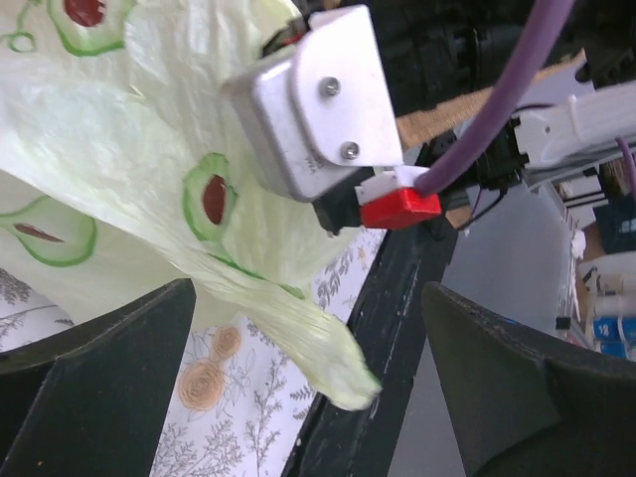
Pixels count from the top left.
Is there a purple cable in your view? Yes, there is.
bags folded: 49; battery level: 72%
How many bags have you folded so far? 49 bags
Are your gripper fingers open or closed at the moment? My gripper is open, with a gap between the two fingers.
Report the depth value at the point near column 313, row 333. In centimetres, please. 18.4 cm
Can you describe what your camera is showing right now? A pale plastic bag printed with green and dark red shapes lies over a white patterned surface, with two dark gripper fingers in front and part of a robot arm with a purple cable above.
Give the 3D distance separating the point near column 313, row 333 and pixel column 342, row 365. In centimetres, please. 2.4 cm
